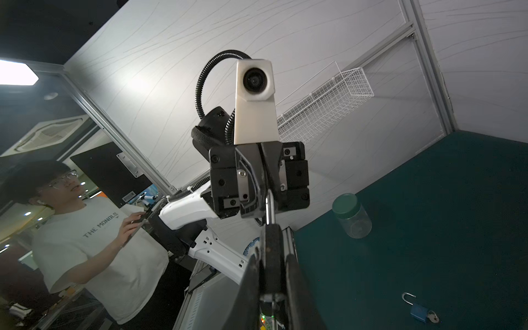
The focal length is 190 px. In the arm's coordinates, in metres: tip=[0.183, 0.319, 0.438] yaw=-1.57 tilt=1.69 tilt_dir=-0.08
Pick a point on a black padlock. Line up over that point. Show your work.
Black padlock: at (271, 257)
Where the gripper would land: (271, 265)
Offset right in the image ≈ 0.004 m
Offset up in the image ≈ -0.004 m
Image right, in the arm's axes = (cos(yaw), sin(yaw)) = (cos(-1.57), sin(-1.57)) = (0.001, -1.000)
Image up, in the arm's axes = (-sin(yaw), cos(yaw)) = (1.000, 0.001)
Move = offset right × image right + offset up × image up = 0.004 × (0.001, -1.000) + (-0.004) × (1.000, 0.001) = (-0.004, -0.004) m
New position = tip + move = (0.183, 0.319) + (-0.004, -0.004) = (0.179, 0.315) m
Length of the move = √((-0.004)² + (-0.004)²) = 0.006 m
Lined up to begin with (within 0.02 m)? 0.006 < 0.02, so yes
